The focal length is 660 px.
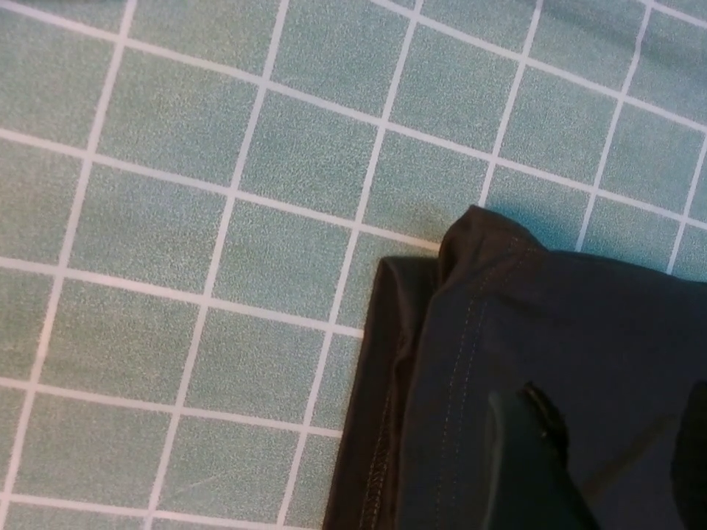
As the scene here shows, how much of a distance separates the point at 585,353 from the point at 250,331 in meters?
0.140

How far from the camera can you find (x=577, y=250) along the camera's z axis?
0.910 ft

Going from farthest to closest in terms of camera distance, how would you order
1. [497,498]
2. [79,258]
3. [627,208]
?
[627,208] → [79,258] → [497,498]

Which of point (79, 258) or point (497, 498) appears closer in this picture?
point (497, 498)

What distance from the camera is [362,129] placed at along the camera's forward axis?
0.817 ft

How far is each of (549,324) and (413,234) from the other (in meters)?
0.069

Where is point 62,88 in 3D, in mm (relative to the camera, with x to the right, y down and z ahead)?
(-95, -58, 221)

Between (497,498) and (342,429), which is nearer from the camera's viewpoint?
(497,498)

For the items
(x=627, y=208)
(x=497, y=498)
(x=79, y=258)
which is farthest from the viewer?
(x=627, y=208)

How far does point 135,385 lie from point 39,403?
0.031 m

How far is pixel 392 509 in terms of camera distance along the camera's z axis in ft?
0.857

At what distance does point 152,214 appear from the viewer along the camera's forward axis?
0.231 m

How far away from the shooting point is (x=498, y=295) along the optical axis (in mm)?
265

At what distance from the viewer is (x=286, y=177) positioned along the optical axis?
9.55 inches

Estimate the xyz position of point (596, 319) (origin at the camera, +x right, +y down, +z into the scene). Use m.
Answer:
(0.101, 0.023, 0.276)

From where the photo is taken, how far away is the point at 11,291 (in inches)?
8.70

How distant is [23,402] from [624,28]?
269mm

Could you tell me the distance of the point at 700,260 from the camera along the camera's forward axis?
29.4cm

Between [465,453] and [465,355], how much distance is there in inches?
1.59

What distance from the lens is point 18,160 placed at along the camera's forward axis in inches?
8.61

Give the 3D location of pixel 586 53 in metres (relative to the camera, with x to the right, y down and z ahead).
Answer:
(0.095, -0.086, 0.272)

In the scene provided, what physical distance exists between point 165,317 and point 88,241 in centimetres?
3.6
